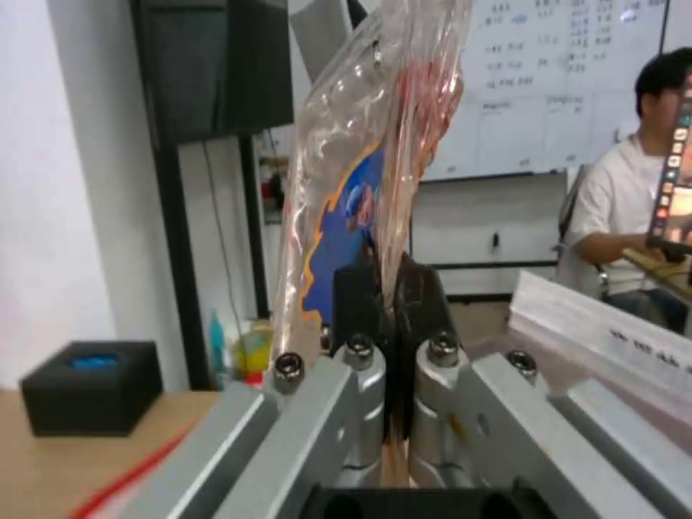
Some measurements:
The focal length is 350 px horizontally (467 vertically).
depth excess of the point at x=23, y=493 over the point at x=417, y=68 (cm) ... 48.1
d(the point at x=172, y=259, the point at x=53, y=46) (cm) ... 37.7
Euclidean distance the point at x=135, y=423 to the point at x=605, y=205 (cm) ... 190.3
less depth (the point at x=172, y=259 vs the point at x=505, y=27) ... point at x=172, y=259
